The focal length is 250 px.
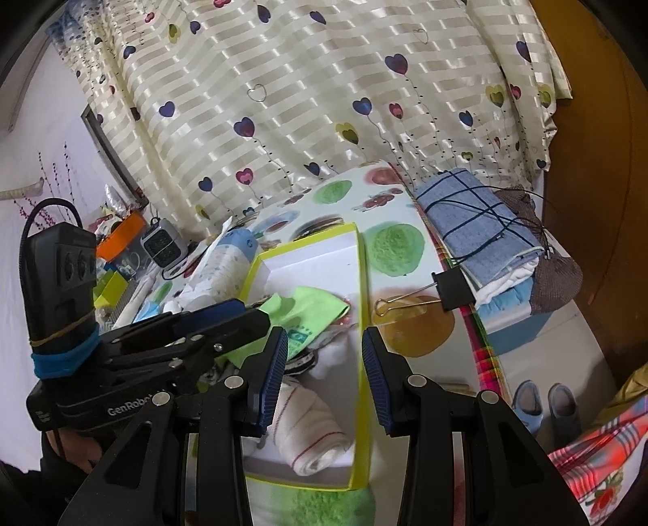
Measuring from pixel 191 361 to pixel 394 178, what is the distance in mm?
431

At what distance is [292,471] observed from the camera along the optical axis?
0.145 m

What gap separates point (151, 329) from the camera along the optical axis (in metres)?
0.149

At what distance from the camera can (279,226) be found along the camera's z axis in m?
0.477

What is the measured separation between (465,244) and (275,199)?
52.6 centimetres

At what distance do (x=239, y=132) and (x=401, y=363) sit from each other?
2.363ft

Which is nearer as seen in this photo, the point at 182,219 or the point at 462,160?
the point at 462,160

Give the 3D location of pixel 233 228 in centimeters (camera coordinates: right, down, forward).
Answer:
(-22.6, -11.1, 60.4)

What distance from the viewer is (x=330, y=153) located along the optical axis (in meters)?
0.628

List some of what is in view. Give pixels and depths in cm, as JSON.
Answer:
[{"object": "black binder clip", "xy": [454, 289], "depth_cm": 21.0}, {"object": "light green cloth", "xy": [308, 311], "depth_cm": 21.0}]

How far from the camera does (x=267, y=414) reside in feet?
0.226

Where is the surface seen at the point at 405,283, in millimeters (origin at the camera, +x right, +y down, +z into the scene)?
(84, 13, 243)

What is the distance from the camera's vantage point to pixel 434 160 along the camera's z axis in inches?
24.43

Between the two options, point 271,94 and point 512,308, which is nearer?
point 512,308

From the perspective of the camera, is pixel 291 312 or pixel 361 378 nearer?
pixel 361 378

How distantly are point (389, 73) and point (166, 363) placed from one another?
717 mm

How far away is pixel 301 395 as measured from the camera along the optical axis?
15.4cm

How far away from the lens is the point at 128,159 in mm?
526
